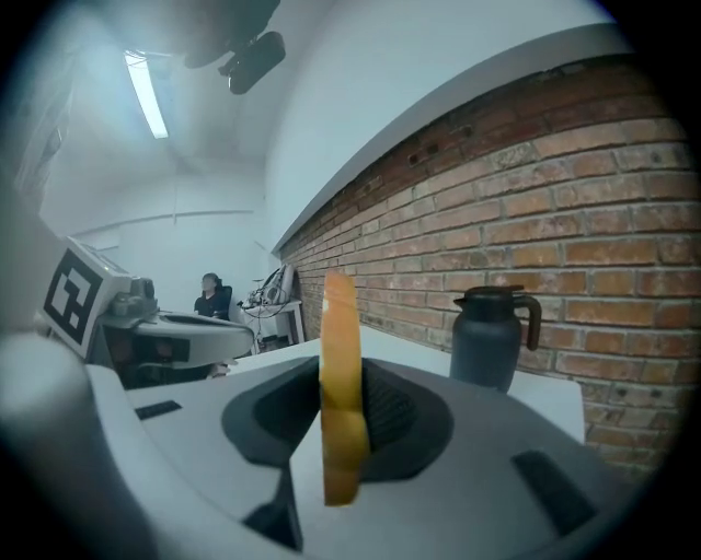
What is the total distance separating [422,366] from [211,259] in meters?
2.691

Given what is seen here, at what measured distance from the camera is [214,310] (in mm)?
1650

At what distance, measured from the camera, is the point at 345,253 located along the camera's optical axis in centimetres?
87.6

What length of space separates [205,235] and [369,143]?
2.578 meters

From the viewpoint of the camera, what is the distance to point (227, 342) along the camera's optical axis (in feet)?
0.404

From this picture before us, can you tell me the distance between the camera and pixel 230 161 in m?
2.044

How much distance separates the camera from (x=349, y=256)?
33.30 inches

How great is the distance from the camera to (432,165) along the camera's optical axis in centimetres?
40.9

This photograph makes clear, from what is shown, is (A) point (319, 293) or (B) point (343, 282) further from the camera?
(A) point (319, 293)

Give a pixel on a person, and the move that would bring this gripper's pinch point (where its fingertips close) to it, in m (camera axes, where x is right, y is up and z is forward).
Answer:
(208, 295), offset (-1.709, -0.159, 1.636)

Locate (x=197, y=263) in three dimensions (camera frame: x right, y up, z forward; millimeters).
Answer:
(-2076, 227, 1883)

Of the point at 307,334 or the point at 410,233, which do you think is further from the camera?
the point at 307,334

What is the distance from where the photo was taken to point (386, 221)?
60.8cm

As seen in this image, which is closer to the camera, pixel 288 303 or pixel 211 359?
pixel 211 359

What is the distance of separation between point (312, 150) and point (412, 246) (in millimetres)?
747

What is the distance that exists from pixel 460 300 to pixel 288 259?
1.981 meters

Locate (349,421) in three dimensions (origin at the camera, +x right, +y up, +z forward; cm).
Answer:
(0.3, -8.6, 8.2)

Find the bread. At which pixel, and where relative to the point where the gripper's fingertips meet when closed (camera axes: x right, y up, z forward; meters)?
[340, 361], offset (0.004, 0.003, -0.012)

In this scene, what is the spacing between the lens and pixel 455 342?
0.931 ft
